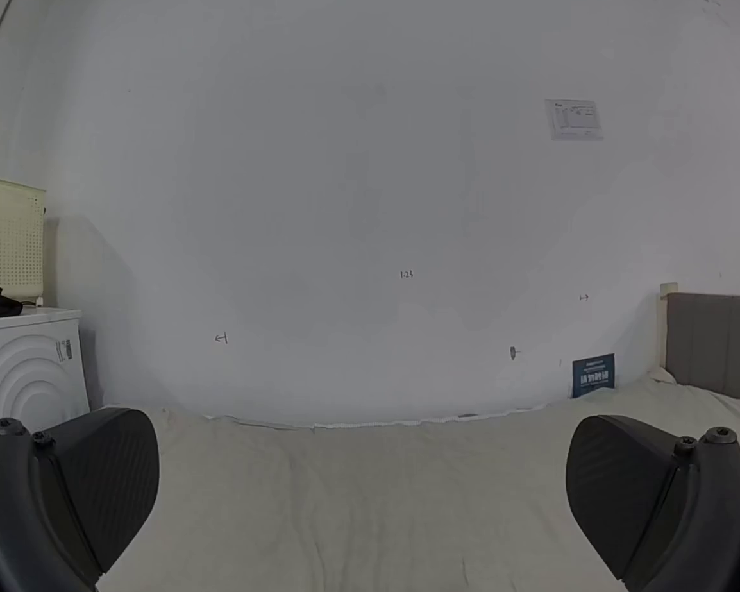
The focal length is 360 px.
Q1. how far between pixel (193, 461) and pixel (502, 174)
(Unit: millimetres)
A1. 1249 millimetres

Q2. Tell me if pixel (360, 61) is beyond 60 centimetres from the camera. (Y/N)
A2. Y

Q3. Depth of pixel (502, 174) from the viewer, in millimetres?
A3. 1120 millimetres

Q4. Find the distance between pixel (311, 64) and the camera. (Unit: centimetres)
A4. 112.2 centimetres

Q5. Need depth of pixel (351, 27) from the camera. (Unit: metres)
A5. 1.103 metres

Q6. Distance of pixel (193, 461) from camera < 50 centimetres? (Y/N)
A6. N

